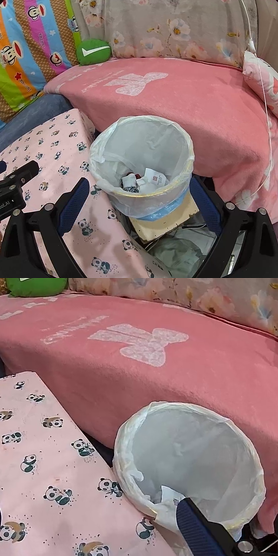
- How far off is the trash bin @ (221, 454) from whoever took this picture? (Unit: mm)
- about 417 millimetres
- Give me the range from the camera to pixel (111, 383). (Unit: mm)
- about 478 millimetres
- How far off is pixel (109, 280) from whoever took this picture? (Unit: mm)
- about 990 millimetres
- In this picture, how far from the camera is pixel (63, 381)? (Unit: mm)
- about 538 millimetres
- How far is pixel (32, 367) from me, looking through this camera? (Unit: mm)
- about 566 millimetres
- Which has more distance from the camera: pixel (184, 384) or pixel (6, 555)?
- pixel (184, 384)
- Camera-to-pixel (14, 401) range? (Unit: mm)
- about 385 millimetres
